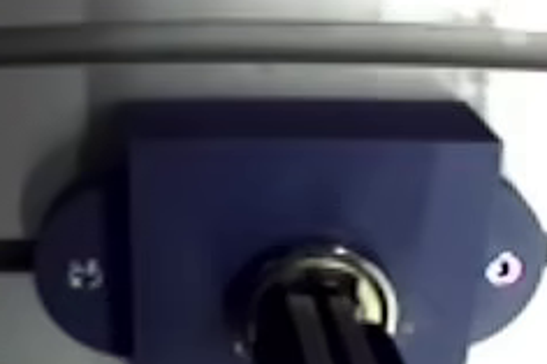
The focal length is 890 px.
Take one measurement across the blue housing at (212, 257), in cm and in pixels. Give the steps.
True size: about 11.7 cm
Edges: (33, 272), (541, 231)
Apparent size = sqrt((541 - 33)^2 + (272 - 231)^2) = 510 px
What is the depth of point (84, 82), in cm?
18.7
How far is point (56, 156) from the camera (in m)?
0.194
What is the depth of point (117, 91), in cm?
18.8
